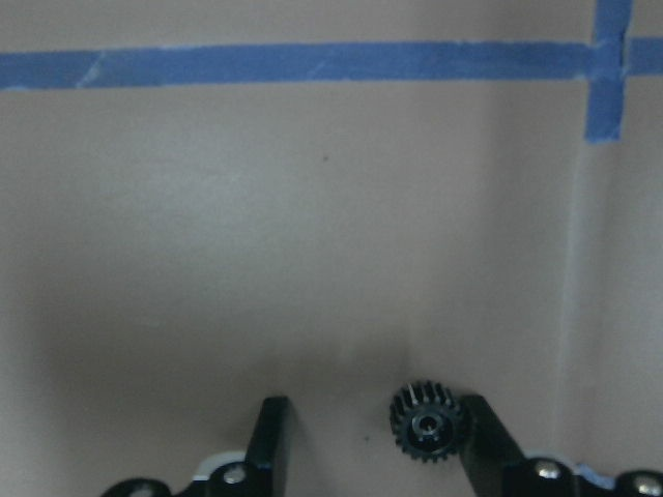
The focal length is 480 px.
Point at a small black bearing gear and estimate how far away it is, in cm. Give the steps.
Location: (427, 418)
Edge pixels: (428, 381), (428, 460)
Apparent size = 460 - 381 = 79 px
Real size ≈ 2.3 cm
Distance = focal length × real size / apparent size = 480 × 2.3 / 79 = 14.0 cm
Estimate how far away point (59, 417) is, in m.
0.153
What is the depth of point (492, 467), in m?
0.120
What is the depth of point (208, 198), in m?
0.139
